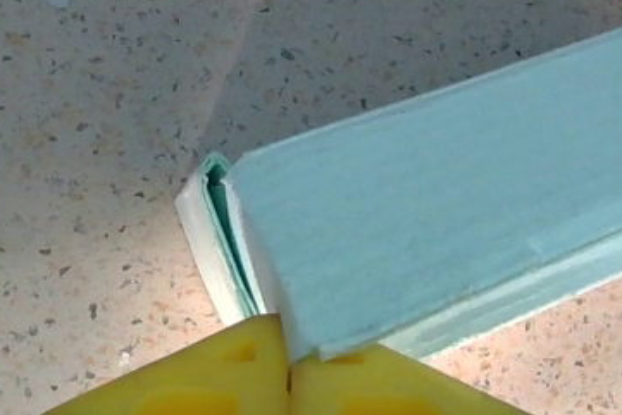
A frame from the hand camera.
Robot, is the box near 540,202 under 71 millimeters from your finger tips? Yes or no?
yes
